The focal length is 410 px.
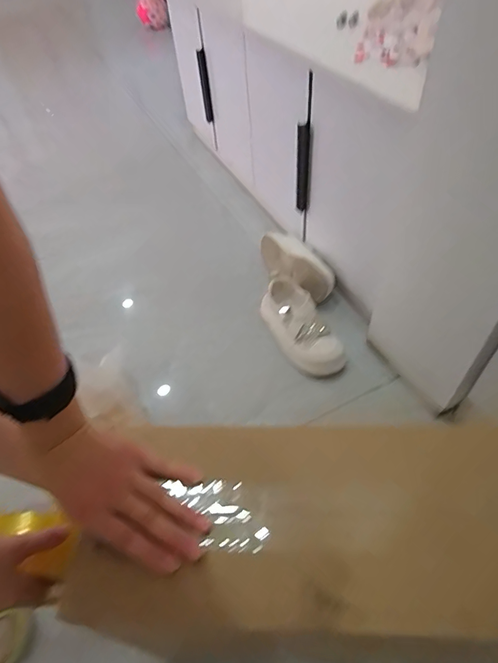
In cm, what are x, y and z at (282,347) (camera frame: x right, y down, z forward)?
(7.5, 3.6, 91.1)

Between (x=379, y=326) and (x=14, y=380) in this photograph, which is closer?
(x=14, y=380)

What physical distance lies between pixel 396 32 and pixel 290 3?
569 mm

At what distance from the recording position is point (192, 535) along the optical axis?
340mm

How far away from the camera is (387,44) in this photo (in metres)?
0.723

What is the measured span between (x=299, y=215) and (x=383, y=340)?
0.367 meters

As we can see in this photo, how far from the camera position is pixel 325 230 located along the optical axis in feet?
3.108

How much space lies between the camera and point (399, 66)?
27.11 inches

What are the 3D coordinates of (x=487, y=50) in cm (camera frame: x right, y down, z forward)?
(28.7, -33.8, 49.6)

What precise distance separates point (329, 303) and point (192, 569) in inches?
30.78

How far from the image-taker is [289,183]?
995 mm

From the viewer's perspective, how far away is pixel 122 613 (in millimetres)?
595

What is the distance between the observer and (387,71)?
68.9 cm

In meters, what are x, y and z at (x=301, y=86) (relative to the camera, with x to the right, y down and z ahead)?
(0.101, -0.474, 0.798)

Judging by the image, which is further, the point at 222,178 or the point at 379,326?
the point at 222,178

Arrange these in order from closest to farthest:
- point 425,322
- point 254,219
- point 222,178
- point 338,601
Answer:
point 338,601, point 425,322, point 254,219, point 222,178

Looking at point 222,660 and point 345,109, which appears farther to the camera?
point 345,109

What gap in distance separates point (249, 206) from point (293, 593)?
3.970ft

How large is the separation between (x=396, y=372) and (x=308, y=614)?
64.2 centimetres

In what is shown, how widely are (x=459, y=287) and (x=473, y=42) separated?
0.390 meters

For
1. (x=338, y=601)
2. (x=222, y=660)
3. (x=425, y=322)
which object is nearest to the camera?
(x=338, y=601)

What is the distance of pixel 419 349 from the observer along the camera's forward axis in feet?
2.751

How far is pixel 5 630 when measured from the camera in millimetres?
616
